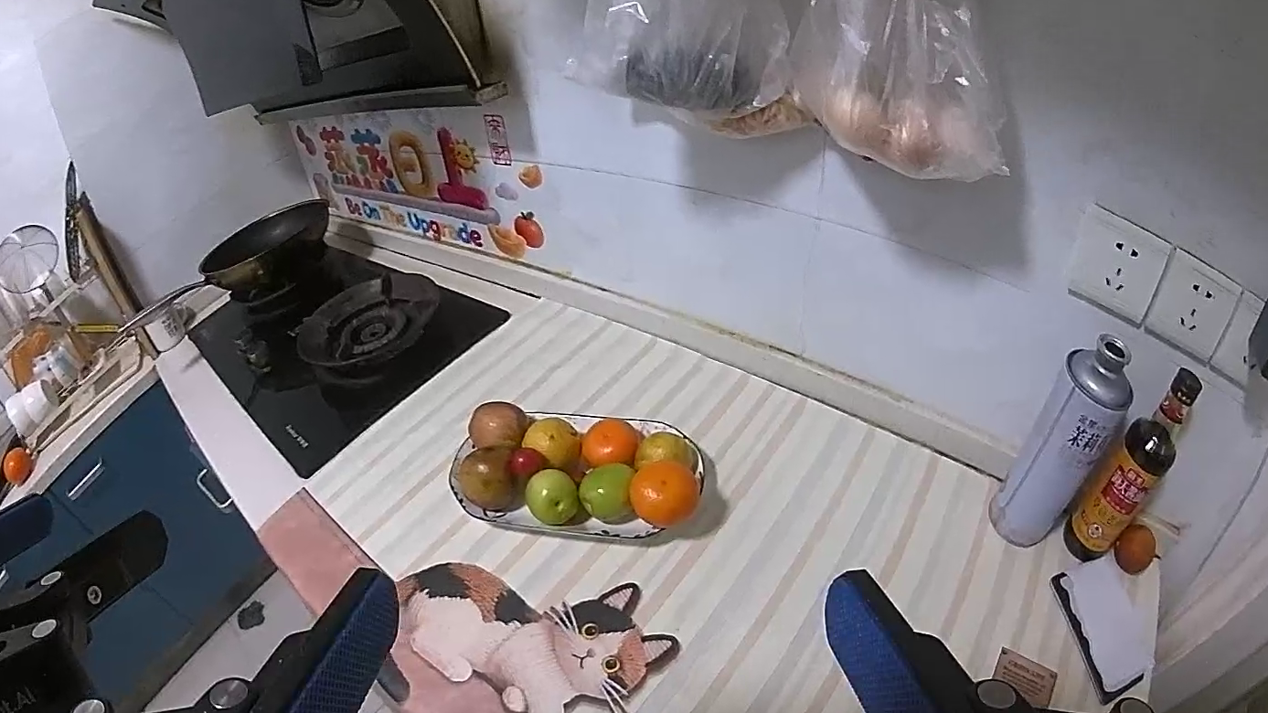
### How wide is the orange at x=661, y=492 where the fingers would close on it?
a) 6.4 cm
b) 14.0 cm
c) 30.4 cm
a

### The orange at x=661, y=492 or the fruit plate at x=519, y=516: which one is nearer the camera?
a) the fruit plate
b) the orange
b

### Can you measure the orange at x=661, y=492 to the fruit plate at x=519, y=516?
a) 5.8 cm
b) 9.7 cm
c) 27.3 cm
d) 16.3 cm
d

